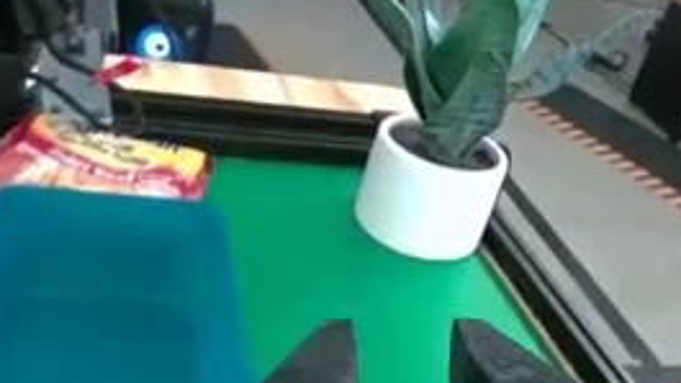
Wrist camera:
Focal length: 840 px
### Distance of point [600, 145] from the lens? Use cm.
about 349.4 centimeters

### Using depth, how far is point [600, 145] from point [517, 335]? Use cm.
about 310.2 centimeters

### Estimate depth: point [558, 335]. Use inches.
about 22.1 inches

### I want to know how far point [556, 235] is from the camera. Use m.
about 2.719 meters

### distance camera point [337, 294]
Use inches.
about 21.7 inches

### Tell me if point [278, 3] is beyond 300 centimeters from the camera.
yes

